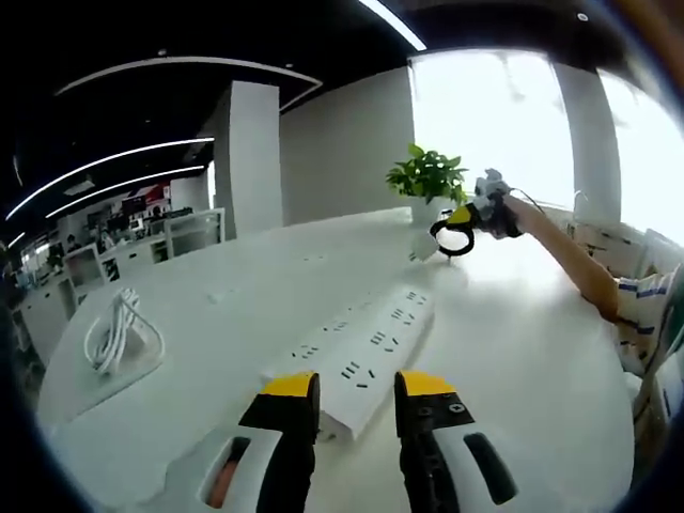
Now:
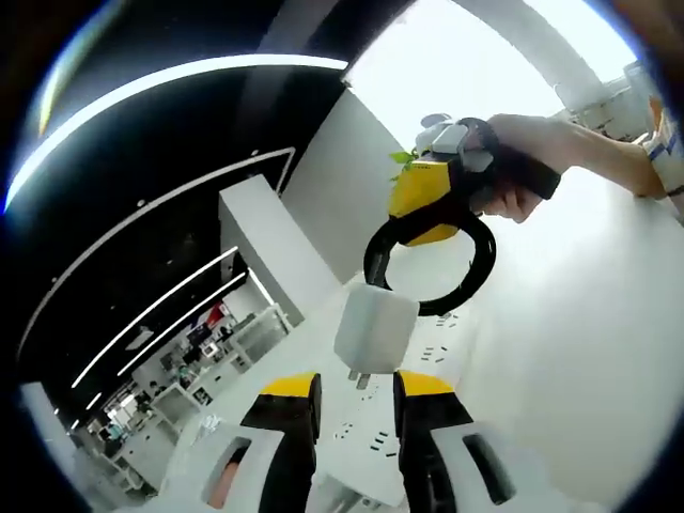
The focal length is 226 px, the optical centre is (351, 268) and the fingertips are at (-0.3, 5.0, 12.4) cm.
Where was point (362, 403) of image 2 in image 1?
[326, 332]
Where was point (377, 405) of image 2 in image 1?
[348, 340]
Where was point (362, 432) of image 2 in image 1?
[331, 358]
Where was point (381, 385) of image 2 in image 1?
[350, 322]
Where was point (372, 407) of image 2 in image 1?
[341, 340]
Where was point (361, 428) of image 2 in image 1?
[329, 354]
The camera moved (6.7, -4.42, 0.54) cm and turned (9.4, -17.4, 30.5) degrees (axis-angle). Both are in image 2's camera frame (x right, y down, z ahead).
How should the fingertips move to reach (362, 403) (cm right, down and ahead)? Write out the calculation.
Match in image 1: (326, 332)
Lens distortion: significant, but it mostly cancels in the depth
Without the rotation = (326, 332) rotated by (-9.4, 17.4, -30.5) degrees = (443, 361)
Disparity in x = 443 − 362 = 81 px
Pixels from centre = 443 − 351 = 92 px
Depth = (focal length × move right − pixels from centre × move ahead) ÷ disparity = (226 × 6.7 − 92 × 0.54) ÷ 81 = (1514.2 − 49.68) ÷ 81 = 1464.52 ÷ 81 = 18.1 cm
Right of the camera ≈ 1.0 cm
Down from the camera ≈ 12.5 cm
Offset = (right, down, depth) − fingertips = (1.0, 12.5, 18.1) − (-0.3, 5.0, 12.4) = (1.3, 7.5, 5.7) cm
Between the fingers? no
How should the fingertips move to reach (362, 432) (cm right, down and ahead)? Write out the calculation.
Match in image 1: (331, 358)
Lens distortion: significant, but it mostly cancels in the depth
Without the rotation = (331, 358) rotated by (-9.4, 17.4, -30.5) degrees = (466, 387)
Disparity in x = 466 − 362 = 104 px
Pixels from centre = 466 − 351 = 115 px
Depth = (focal length × move right − pixels from centre × move ahead) ÷ disparity = (226 × 6.7 − 115 × 0.54) ÷ 104 = (1514.2 − 62.1) ÷ 104 = 1452.1 ÷ 104 = 14.0 cm
Right of the camera ≈ 0.8 cm
Down from the camera ≈ 12.6 cm
Offset = (right, down, depth) − fingertips = (0.8, 12.6, 14.0) − (-0.3, 5.0, 12.4) = (1.1, 7.6, 1.6) cm
Between the fingers? no
